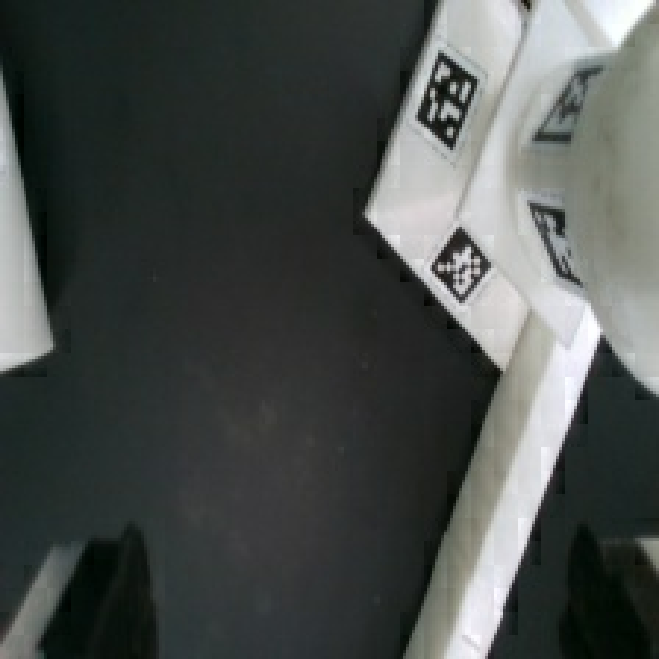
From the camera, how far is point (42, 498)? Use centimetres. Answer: around 22.2 centimetres
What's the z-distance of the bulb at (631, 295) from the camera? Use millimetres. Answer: around 110 millimetres
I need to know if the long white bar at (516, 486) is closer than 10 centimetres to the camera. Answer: no
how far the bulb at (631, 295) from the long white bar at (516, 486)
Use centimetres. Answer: around 12.9 centimetres
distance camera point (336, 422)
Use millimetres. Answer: around 241 millimetres
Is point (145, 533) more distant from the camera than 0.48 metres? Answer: no
